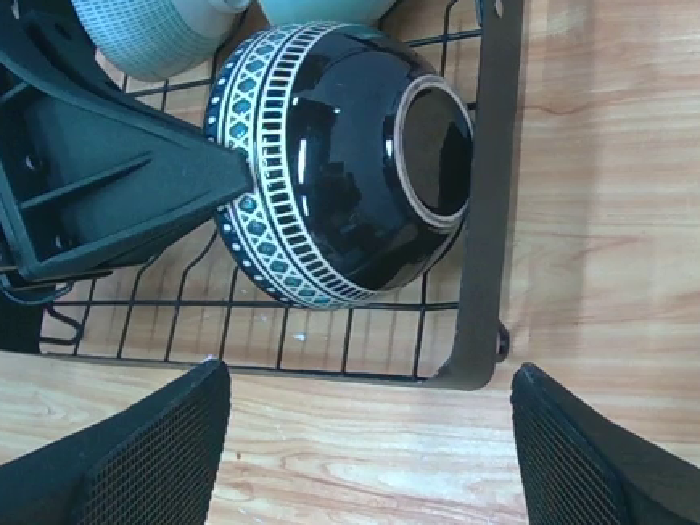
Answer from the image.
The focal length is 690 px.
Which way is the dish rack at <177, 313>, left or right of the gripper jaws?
Left.

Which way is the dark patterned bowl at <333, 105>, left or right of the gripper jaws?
Left.

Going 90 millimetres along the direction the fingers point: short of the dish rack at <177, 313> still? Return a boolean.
True

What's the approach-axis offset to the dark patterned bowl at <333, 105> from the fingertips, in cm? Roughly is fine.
Approx. 11 centimetres.

